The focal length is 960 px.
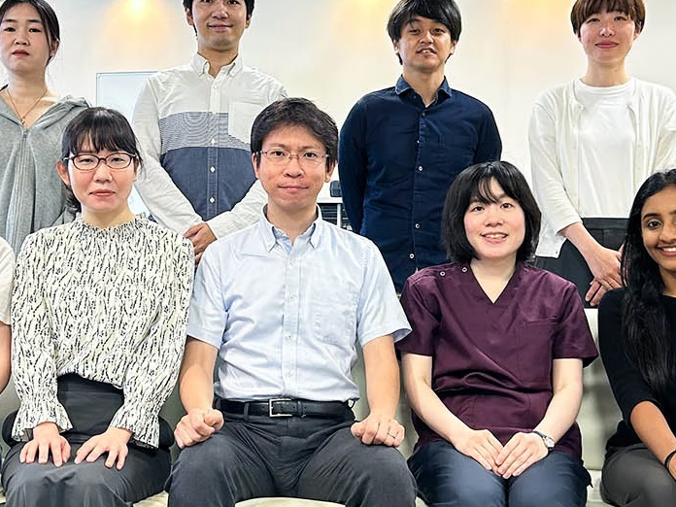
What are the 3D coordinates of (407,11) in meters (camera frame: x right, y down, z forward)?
(0.20, -0.69, 2.74)

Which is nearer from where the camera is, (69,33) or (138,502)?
(138,502)

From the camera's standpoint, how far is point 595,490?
6.96ft

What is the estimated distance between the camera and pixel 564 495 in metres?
1.84

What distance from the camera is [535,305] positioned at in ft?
7.22

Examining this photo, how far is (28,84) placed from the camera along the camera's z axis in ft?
8.89

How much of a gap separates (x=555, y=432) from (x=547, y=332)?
24 centimetres

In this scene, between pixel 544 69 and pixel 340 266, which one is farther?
pixel 544 69

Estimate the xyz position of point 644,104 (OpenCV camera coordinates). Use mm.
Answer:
(890, -435, 2832)

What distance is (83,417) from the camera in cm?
205

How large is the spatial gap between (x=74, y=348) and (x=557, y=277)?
1.11 metres

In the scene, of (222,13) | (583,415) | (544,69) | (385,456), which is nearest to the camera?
(385,456)

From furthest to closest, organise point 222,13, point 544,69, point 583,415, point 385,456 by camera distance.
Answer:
point 544,69 > point 222,13 > point 583,415 > point 385,456

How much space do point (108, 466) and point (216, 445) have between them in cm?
22

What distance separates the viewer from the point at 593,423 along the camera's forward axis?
7.62 ft

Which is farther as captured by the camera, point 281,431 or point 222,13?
point 222,13

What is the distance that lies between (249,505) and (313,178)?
74cm

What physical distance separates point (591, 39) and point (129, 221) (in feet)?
4.90

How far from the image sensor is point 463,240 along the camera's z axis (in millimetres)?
2263

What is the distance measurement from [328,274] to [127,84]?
418 cm

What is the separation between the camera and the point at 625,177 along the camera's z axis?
282cm

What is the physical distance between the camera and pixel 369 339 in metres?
2.16

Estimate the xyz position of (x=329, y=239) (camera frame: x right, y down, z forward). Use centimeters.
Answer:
(-2, -3, 223)
